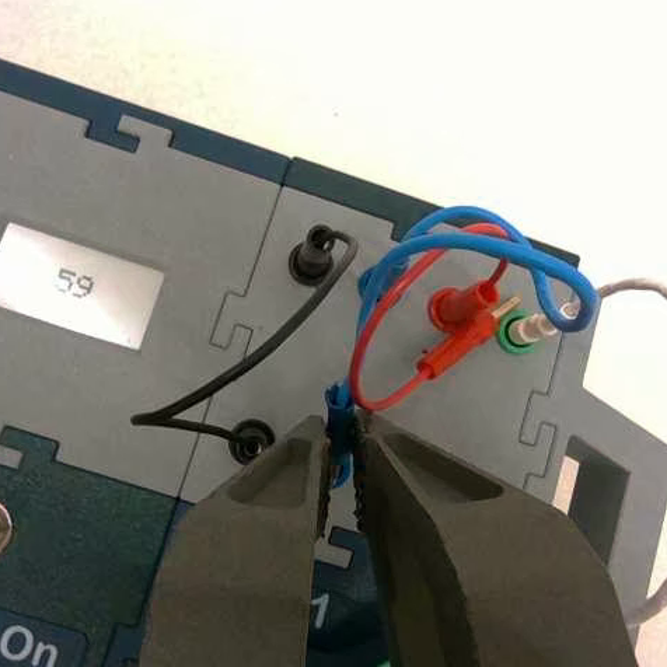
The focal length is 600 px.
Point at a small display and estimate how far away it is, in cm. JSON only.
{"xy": [55, 280], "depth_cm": 17.9}
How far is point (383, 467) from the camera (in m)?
0.106
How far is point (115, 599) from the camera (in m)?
0.169
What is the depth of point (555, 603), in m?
0.070
